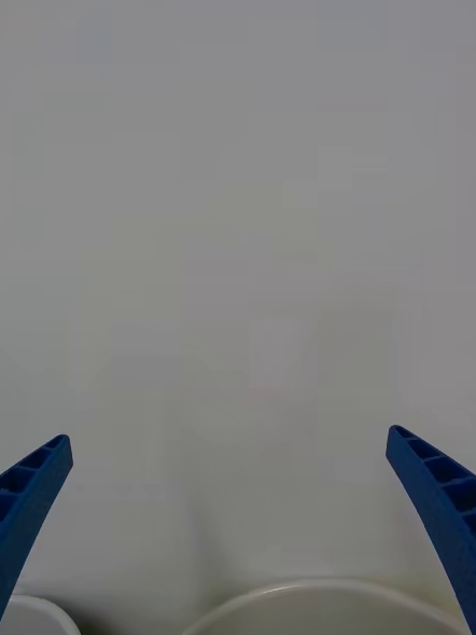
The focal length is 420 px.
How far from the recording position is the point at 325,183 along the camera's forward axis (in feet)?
0.647

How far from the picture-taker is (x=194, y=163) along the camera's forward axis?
0.682 feet

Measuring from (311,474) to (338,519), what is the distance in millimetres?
27

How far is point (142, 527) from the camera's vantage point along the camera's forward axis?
0.241 meters

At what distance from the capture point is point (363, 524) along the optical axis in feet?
0.701

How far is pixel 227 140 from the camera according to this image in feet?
0.667

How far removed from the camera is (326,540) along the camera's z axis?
0.218 meters

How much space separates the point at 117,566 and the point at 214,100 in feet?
0.868

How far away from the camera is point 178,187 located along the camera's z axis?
211 millimetres

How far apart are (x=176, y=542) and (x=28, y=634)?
0.401 feet

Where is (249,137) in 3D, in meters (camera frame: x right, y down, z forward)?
(0.005, -0.086, 0.202)

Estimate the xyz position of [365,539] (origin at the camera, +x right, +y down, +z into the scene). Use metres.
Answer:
(0.065, 0.113, 0.214)

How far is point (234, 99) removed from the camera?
0.201 metres

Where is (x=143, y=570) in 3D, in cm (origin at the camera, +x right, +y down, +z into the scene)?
(-5.6, 14.9, 24.5)

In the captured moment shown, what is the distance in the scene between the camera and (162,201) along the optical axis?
0.702 feet

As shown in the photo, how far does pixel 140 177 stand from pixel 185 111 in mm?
39

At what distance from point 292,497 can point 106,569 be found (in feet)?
0.416
